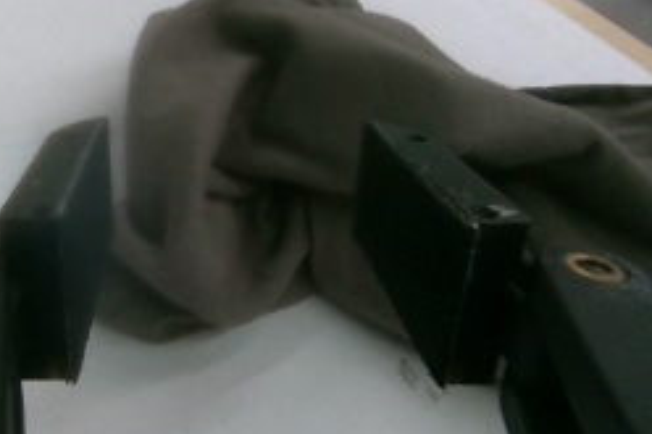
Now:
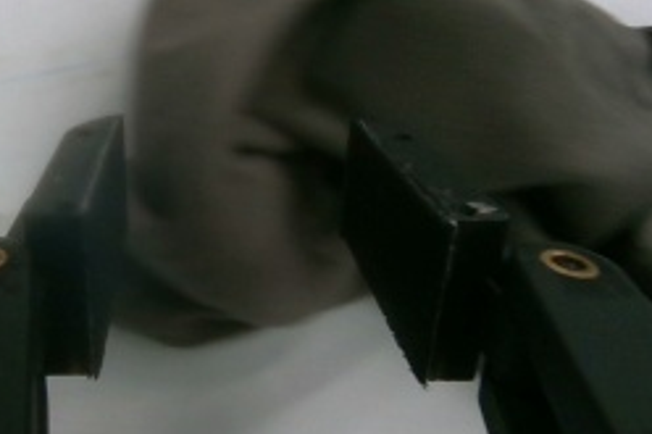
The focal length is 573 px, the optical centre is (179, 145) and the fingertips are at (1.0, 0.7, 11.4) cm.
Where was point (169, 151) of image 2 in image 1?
[157, 195]
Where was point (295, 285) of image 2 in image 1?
[242, 292]
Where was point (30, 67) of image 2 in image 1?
[21, 137]
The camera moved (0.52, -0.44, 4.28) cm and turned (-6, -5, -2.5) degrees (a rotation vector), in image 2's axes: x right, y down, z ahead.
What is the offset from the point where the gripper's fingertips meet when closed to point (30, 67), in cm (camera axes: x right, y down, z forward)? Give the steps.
In image 1: (21, 137)
Lens distortion: small
Corrected for the turn = (21, 137) rotated by (6, 5, 2.5) degrees = (75, 72)
Shift in x = 75 − 30 = 45 px
Pixels from centre = 75 − 179 = -104 px
Depth = (focal length × move right − pixels from centre × move ahead) ÷ shift = (573 × 0.52 − (-104) × 4.28) ÷ 45 = (297.96 − (-445.12)) ÷ 45 = 743.08 ÷ 45 = 16.5 cm
Right of the camera = (x − centre x) × depth ÷ focal length = (30 − 179) × 16.5 ÷ 573 = -4.3 cm
Down from the camera = (y − centre y) × depth ÷ focal length = (67 − 145) × 16.5 ÷ 573 = -2.2 cm
Offset = (right, down, depth) − fingertips = (-4.3, -2.2, 16.5) − (1.0, 0.7, 11.4) = (-5.3, -2.9, 5.1) cm
Between the fingers? no
